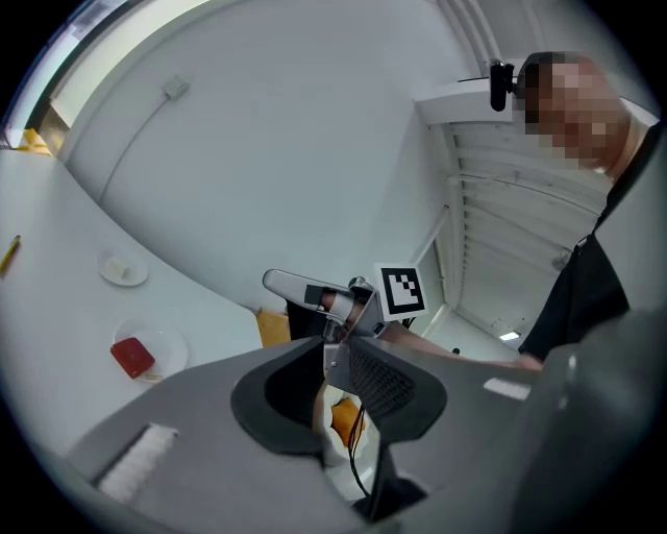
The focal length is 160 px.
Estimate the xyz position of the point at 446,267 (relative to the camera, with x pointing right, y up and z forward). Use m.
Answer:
(2.020, -0.076, 2.493)

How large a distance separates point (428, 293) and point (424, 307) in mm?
3290

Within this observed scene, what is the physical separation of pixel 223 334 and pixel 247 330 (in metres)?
0.097

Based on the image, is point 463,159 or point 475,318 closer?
point 463,159

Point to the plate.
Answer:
(168, 343)

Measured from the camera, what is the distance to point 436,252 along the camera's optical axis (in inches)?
88.48

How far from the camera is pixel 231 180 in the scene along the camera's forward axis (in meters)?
0.502

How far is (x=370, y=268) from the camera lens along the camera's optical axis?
3.764ft

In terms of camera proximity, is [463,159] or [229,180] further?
[463,159]

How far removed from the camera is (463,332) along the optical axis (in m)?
3.724

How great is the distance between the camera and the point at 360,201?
858mm

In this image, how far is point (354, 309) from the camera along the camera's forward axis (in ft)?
0.554

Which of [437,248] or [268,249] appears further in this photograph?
[437,248]

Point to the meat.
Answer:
(131,357)

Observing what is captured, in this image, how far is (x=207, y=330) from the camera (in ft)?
1.108

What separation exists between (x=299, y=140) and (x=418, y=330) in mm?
4458

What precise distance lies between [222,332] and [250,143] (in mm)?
669

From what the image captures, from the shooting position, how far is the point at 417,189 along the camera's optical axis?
3.619 feet

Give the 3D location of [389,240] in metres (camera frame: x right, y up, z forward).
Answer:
(0.411, 0.173, 1.142)
